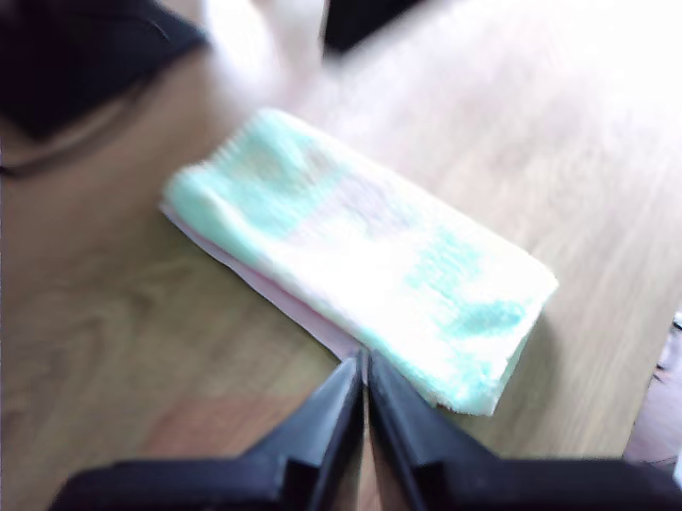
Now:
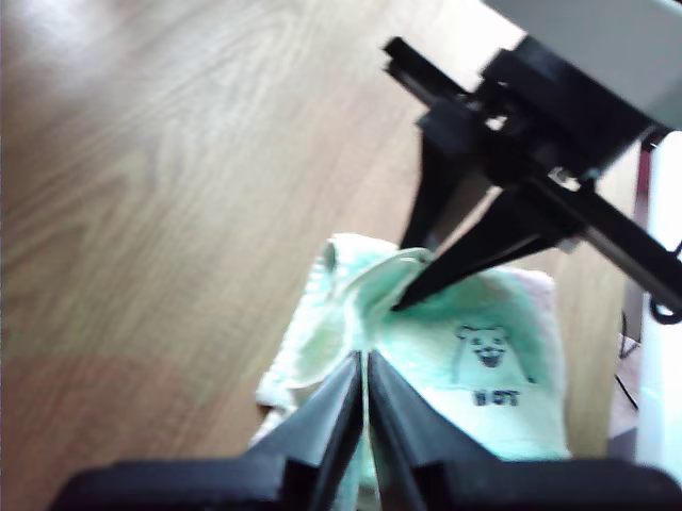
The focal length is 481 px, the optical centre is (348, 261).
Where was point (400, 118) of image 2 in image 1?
[492, 120]
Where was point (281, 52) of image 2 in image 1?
[399, 74]
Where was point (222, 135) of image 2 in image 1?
[348, 136]
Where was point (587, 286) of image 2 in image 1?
[655, 259]
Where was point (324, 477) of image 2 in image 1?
on the gripper
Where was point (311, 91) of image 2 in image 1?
[419, 101]
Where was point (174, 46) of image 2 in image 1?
[320, 75]
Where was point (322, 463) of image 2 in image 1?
on the gripper
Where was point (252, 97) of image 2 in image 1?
[373, 108]
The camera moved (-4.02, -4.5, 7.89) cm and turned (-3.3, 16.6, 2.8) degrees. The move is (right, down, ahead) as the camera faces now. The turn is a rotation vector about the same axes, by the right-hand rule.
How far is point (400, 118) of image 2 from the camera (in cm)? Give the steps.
Match in image 1: (492, 120)
Lens distortion: small
Corrected for the turn = (492, 120) rotated by (3.3, -16.6, -2.8) degrees = (342, 92)
Shift in x = 342 - 400 = -58 px
Pixels from centre = 342 - 348 = -6 px
Depth = (focal length · move right - pixels from centre · move ahead) / shift = (481 · (-4.02) - (-6) · 7.89) / (-58) = (-1933.62 - (-47.34)) / (-58) = -1886.28 / (-58) = 32.5 cm
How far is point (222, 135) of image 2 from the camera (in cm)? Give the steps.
Match in image 1: (348, 136)
Lens distortion: small
Corrected for the turn = (348, 136) rotated by (3.3, -16.6, -2.8) degrees = (196, 103)
Shift in y = 103 - 135 = -32 px
Pixels from centre = 103 - 261 = -158 px
Depth = (focal length · move down - pixels from centre · move ahead) / shift = (481 · (-4.5) - (-158) · 7.89) / (-32) = (-2164.5 - (-1246.62)) / (-32) = -917.88 / (-32) = 28.7 cm
